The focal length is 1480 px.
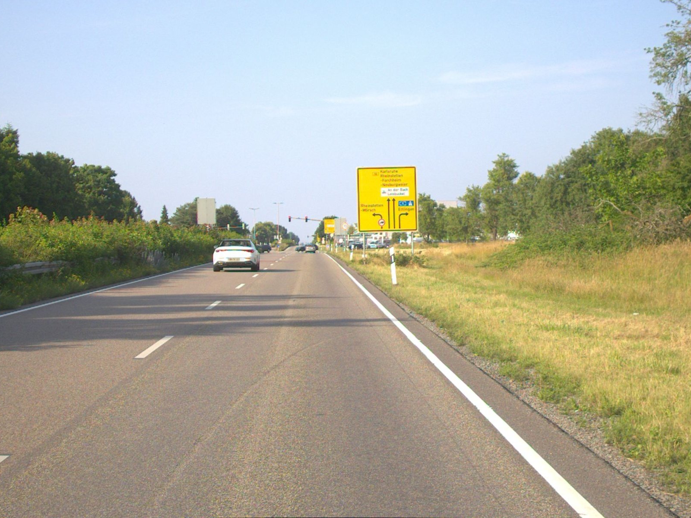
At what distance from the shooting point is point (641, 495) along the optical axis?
8.79 m

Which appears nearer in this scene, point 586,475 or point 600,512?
point 600,512

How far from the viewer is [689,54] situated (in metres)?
60.5

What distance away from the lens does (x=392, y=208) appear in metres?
73.9

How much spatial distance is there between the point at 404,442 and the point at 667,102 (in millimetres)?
53728

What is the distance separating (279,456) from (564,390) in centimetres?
447

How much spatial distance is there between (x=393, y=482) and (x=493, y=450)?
1.68 meters

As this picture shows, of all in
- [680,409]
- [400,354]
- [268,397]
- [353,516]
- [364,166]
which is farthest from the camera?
[364,166]

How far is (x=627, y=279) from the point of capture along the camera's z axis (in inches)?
1542

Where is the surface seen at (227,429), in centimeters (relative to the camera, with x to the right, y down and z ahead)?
(-92, 131, 1146)

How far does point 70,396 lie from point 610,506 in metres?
6.70

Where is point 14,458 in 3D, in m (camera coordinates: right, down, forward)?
(-2.22, 1.33, 9.90)

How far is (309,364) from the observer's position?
17.3 meters

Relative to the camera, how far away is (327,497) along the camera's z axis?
859cm

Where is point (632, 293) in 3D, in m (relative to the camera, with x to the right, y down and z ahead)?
(6.21, 0.74, 32.11)

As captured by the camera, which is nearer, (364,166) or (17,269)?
(17,269)

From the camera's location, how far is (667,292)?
30502 millimetres

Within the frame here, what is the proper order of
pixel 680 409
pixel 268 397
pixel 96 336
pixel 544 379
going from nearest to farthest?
pixel 680 409 < pixel 268 397 < pixel 544 379 < pixel 96 336

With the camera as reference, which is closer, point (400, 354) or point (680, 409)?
point (680, 409)

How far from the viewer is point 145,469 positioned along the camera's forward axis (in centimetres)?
955

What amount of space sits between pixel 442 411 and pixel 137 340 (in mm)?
8792

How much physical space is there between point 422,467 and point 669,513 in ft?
6.73

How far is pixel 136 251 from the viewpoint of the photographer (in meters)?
53.7
